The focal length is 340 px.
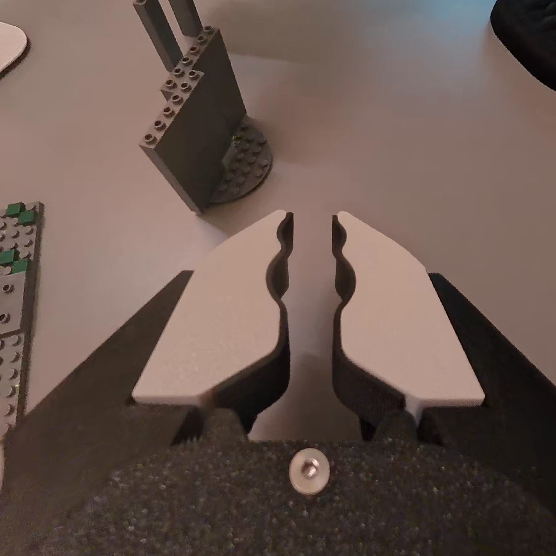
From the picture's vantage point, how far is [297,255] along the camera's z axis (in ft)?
0.609

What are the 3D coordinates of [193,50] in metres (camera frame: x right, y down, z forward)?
(-0.041, -0.115, 0.162)

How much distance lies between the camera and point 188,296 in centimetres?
8.9

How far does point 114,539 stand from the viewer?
0.161 feet

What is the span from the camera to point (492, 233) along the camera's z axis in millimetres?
171

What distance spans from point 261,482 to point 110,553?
0.75 inches

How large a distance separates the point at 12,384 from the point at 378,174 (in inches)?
8.58

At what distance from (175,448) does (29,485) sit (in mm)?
22

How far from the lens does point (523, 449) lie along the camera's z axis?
2.17 inches

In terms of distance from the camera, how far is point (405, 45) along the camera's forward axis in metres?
0.223

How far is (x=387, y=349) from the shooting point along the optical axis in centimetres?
7.3

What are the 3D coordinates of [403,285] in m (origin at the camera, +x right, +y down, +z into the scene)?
(0.034, 0.001, 0.087)

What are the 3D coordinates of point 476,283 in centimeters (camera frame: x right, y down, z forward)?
(10.4, 0.2, 16.5)

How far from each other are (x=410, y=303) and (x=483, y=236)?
0.407 ft

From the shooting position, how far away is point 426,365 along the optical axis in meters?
0.069

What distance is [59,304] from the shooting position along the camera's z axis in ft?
0.651
